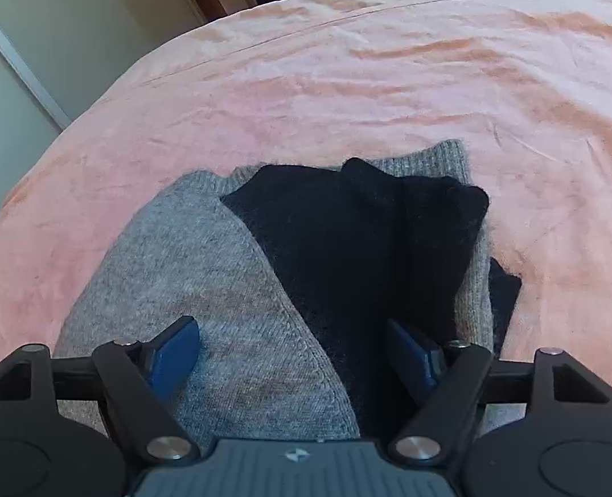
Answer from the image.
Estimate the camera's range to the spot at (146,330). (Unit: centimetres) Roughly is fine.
It's roughly 17 centimetres from the lens.
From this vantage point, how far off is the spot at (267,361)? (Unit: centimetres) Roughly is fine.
Close to 15 centimetres.
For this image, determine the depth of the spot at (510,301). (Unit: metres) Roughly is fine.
Roughly 0.15 metres.
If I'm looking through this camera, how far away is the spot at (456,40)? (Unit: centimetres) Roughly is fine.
29 centimetres from the camera.
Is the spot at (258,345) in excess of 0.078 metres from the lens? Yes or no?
yes
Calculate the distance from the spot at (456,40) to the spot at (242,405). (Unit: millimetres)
Approximately 301 millimetres.
